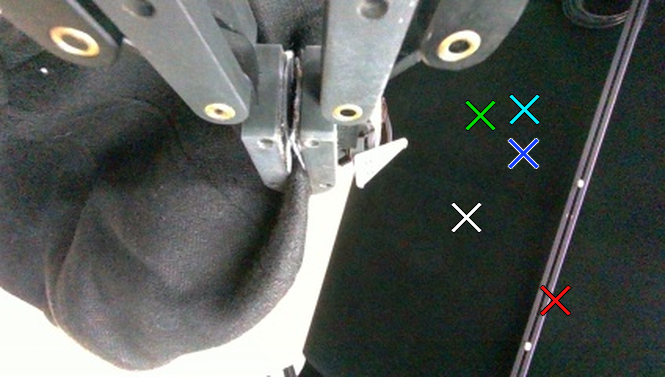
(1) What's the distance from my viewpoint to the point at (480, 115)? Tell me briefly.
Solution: 1.3 metres, roughly.
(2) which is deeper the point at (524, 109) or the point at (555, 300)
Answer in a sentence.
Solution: It's the point at (524, 109).
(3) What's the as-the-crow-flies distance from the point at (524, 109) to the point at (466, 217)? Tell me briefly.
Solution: Somewhere around 0.4 metres.
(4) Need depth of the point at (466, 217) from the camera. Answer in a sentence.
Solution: That's 1.3 metres.
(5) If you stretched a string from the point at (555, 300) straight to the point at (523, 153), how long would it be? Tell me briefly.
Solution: Around 0.5 metres.
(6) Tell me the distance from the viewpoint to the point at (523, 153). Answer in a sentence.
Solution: I'd estimate 1.2 metres.
